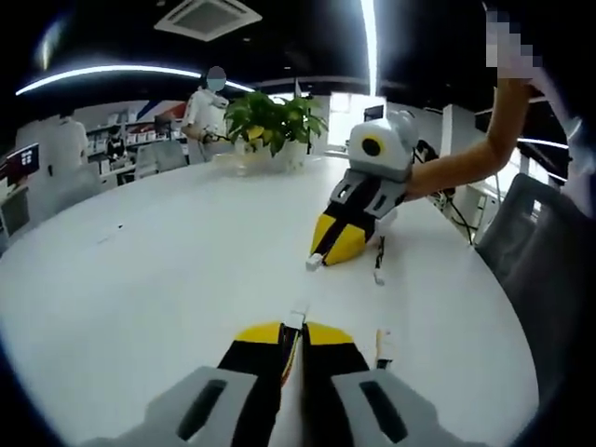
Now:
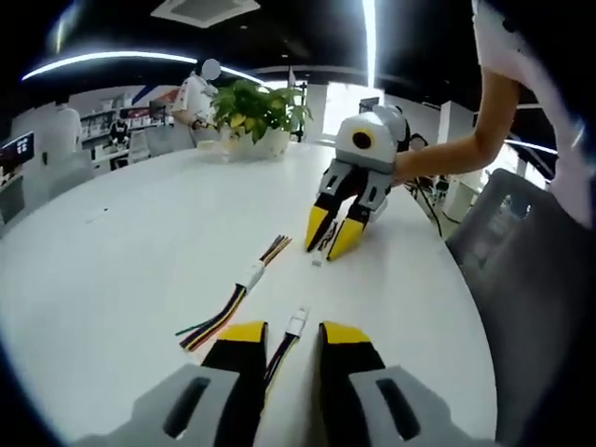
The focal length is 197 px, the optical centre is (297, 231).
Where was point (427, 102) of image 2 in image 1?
[429, 107]
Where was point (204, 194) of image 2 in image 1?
[231, 209]
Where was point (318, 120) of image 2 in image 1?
[324, 131]
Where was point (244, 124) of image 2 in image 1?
[262, 136]
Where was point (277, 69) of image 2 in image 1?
[280, 82]
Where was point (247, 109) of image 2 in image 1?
[264, 120]
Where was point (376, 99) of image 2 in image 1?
[381, 107]
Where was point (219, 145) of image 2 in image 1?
[234, 159]
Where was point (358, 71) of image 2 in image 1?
[361, 80]
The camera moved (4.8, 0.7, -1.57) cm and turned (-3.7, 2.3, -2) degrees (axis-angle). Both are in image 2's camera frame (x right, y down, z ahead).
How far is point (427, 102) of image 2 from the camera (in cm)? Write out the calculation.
Match in image 1: (429, 107)
Lens distortion: too large to triangulate
Depth by eye ≈ 355.7 cm
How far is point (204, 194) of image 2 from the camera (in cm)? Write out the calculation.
Match in image 1: (231, 209)
Lens distortion: too large to triangulate
Depth by eye ≈ 34.0 cm
